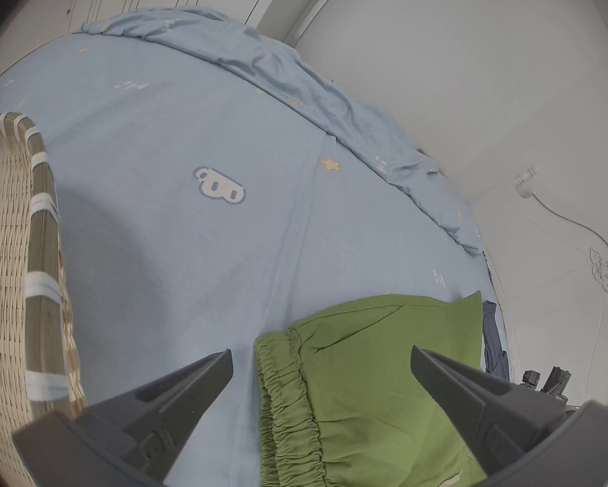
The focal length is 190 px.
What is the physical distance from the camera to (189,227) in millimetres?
140

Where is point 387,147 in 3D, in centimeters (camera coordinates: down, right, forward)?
(-23.5, 19.7, 41.8)

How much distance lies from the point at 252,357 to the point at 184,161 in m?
0.180

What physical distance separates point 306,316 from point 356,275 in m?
0.083

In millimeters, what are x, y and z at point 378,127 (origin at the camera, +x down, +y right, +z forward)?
(-293, 179, 425)

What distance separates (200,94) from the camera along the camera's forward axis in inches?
9.08

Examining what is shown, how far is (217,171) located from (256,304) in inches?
5.19

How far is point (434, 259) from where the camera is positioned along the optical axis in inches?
14.25

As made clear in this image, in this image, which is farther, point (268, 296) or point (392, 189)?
point (392, 189)

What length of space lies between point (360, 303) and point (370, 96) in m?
1.434

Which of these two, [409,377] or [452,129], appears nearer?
[409,377]

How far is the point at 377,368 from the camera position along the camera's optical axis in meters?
0.148

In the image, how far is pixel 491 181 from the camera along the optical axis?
0.954 metres

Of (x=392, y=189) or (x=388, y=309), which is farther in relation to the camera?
(x=392, y=189)

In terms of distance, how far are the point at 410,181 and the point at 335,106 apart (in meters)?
0.254

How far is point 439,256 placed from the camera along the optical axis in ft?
1.280

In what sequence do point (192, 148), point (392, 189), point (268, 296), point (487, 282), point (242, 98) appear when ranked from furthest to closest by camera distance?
point (487, 282) → point (392, 189) → point (242, 98) → point (192, 148) → point (268, 296)

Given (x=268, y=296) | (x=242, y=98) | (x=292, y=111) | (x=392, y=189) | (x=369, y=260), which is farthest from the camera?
(x=392, y=189)

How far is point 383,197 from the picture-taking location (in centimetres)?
36.3

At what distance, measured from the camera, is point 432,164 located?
1.853 ft

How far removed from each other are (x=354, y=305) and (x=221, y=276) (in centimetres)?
11.6

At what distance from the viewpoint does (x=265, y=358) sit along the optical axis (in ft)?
0.345

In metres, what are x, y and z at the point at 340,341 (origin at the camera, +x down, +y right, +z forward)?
(0.081, 0.029, 0.146)
